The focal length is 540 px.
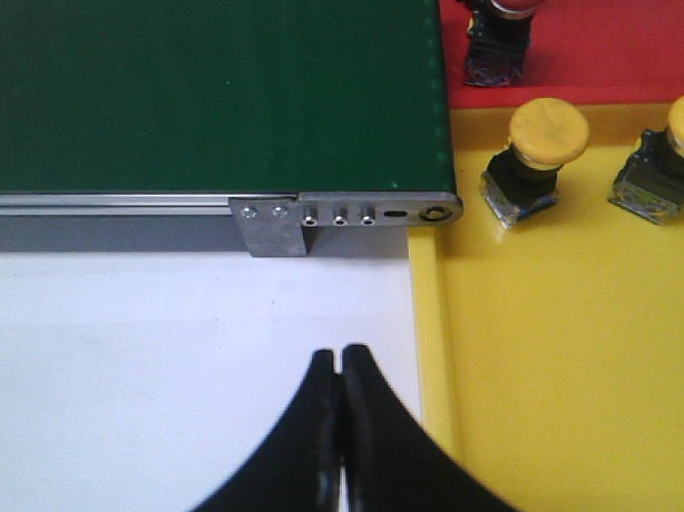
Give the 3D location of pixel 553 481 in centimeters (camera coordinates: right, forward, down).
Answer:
(10.3, 27.0, 11.0)

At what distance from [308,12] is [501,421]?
24.8cm

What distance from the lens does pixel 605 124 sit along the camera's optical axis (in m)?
0.335

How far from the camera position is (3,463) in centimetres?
28.7

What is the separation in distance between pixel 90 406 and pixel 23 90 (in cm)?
17.4

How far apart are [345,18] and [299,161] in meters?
0.099

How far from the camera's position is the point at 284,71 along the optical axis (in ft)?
0.971

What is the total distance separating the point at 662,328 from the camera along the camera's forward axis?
0.980 ft

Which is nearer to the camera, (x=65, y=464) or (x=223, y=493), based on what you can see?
(x=223, y=493)

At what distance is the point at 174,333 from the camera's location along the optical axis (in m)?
0.313

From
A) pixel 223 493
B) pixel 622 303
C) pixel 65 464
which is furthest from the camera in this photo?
pixel 622 303

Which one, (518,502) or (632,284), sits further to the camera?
(632,284)

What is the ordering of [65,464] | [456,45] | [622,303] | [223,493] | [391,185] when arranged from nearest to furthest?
[223,493] < [391,185] < [65,464] < [622,303] < [456,45]

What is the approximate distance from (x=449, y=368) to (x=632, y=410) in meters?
0.097

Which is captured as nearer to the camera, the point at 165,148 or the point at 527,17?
the point at 165,148

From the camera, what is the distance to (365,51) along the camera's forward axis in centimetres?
30.0

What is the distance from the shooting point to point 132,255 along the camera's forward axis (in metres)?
0.334

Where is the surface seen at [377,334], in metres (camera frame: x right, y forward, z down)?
(0.020, 0.309, 0.044)

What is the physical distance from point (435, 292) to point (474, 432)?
0.241ft

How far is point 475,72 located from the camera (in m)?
0.357

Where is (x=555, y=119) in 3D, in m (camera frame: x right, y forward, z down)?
(0.104, 0.266, -0.067)

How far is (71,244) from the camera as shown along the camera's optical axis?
33.9 cm

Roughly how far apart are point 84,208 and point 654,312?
30.7cm
